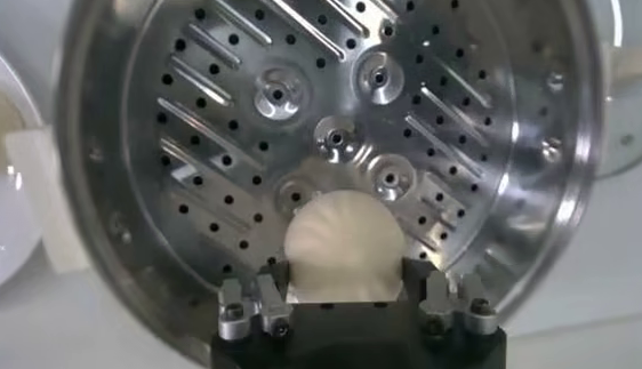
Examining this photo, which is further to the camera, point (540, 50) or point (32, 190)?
point (540, 50)

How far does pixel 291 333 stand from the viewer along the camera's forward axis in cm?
14.7

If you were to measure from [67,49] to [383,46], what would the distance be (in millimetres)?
181

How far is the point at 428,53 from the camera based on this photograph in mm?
260

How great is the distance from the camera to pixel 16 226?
0.375 metres

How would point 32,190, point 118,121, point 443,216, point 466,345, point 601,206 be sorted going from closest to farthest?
point 466,345 < point 32,190 < point 118,121 < point 443,216 < point 601,206

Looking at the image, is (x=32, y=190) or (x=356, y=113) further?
(x=356, y=113)

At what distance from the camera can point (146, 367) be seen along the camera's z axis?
45.0cm

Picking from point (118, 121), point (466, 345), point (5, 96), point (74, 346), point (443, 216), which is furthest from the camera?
point (74, 346)

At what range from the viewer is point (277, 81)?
9.93 inches

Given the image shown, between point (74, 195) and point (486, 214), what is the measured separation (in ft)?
0.862

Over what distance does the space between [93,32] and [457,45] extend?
219mm

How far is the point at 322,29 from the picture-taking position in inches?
9.80

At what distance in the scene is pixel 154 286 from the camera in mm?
226

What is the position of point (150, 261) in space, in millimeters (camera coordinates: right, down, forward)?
(-107, 48, 239)

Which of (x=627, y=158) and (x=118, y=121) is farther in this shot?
(x=627, y=158)

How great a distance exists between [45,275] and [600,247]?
698 millimetres

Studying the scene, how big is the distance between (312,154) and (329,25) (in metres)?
0.086

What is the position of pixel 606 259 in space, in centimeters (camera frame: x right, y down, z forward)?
(41.3, 10.9, 52.1)

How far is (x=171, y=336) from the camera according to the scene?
0.673 feet

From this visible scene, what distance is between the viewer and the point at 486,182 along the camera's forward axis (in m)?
0.277

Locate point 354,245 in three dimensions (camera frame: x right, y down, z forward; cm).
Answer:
(2.1, 3.7, 22.8)

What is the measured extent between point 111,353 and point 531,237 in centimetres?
45.8
